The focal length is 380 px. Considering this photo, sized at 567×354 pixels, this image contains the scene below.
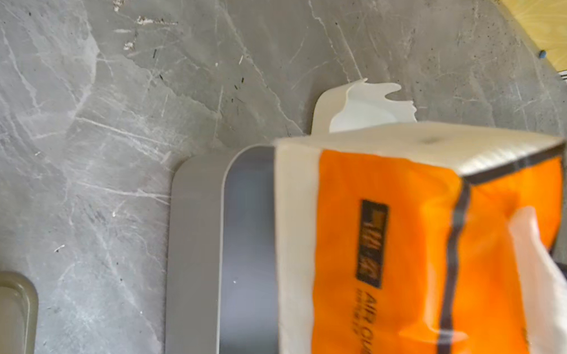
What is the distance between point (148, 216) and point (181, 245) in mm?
33

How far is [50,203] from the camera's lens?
21.8 cm

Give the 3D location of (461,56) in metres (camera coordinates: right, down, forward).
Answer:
(0.205, -0.133, 0.500)

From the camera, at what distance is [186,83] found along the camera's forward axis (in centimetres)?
27.8

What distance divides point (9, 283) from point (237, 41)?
0.230 meters

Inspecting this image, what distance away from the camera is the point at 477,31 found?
1.708 ft

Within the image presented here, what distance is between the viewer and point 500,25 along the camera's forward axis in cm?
55.6

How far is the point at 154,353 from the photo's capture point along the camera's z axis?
259 millimetres

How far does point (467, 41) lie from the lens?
50.7 cm

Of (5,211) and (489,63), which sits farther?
(489,63)

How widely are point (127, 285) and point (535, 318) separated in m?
0.222

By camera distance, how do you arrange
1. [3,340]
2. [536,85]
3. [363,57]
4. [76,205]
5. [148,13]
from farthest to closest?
[536,85]
[363,57]
[148,13]
[76,205]
[3,340]

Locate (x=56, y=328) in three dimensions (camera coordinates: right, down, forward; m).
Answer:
(-0.146, 0.092, 0.219)

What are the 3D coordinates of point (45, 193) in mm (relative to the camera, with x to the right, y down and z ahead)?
(-151, 10, 217)

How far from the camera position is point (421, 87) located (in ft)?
1.484

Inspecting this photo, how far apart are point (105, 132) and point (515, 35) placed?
568 mm

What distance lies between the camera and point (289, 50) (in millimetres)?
339

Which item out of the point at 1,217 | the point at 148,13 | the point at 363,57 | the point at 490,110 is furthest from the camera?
the point at 490,110

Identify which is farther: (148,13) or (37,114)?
(148,13)

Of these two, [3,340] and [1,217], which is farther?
[1,217]

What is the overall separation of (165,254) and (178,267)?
22mm

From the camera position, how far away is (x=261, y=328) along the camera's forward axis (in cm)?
31.7

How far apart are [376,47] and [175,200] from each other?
26.2 cm
